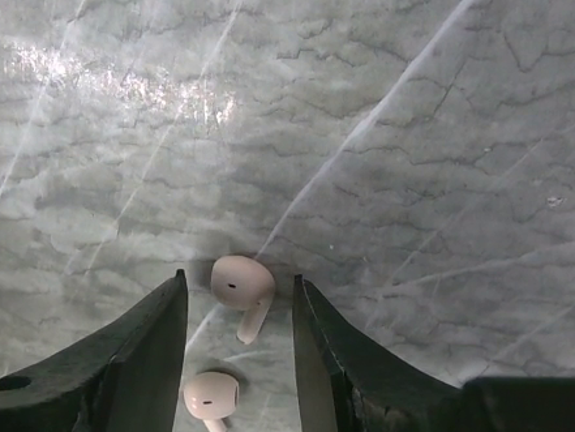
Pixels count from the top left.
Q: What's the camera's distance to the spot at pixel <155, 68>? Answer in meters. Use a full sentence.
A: The distance from the camera to the spot at pixel <155, 68> is 0.129 meters.
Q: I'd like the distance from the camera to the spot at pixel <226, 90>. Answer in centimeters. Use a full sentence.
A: The spot at pixel <226, 90> lies at roughly 12.9 centimeters from the camera.
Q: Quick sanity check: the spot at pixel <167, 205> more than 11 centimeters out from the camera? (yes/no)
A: yes
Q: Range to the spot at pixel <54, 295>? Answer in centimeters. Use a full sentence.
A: From where the picture was taken, the spot at pixel <54, 295> is about 16.9 centimeters away.
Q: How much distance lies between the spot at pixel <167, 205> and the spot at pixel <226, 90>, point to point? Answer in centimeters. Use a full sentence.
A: The Euclidean distance from the spot at pixel <167, 205> to the spot at pixel <226, 90> measures 3.9 centimeters.
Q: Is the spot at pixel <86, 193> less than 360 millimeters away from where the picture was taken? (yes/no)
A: yes
